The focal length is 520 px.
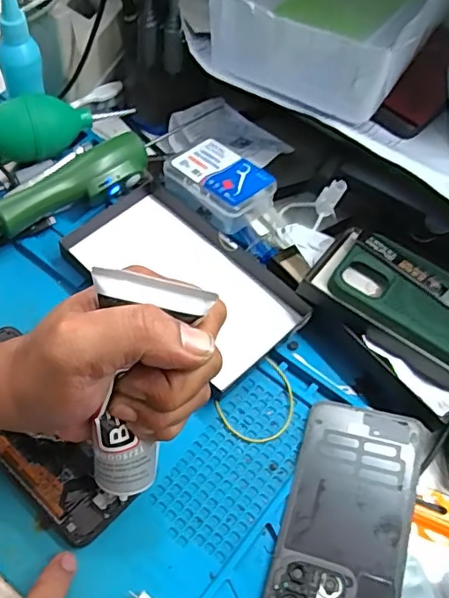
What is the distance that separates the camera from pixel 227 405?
37.6 cm

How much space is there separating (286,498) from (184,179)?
25.8 cm

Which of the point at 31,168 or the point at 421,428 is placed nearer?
the point at 421,428

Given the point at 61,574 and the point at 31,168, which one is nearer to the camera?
the point at 61,574

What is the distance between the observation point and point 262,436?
1.209 ft

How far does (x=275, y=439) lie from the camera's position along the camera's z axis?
368mm

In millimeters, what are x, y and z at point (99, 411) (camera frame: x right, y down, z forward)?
(-64, 58, 254)

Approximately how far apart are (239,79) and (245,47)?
0.027 m

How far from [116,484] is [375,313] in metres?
0.222

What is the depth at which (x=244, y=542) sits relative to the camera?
1.051 feet

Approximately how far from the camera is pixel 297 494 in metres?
0.341

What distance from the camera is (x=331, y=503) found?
1.103 feet

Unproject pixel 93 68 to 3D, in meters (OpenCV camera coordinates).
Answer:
(-0.123, -0.205, 0.508)

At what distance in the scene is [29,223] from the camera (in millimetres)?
413

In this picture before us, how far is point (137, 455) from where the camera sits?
11.01 inches

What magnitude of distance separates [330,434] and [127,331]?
205mm

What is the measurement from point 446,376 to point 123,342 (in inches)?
10.07

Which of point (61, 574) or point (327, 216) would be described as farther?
point (327, 216)

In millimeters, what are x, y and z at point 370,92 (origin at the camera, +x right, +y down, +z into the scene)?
(94, -133, 403)

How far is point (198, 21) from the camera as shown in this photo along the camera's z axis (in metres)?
0.485

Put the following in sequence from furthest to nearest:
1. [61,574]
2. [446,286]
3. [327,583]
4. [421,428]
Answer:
[446,286] > [421,428] > [327,583] > [61,574]

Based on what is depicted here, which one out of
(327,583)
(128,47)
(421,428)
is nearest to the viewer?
(327,583)

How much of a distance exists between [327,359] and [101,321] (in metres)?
0.237
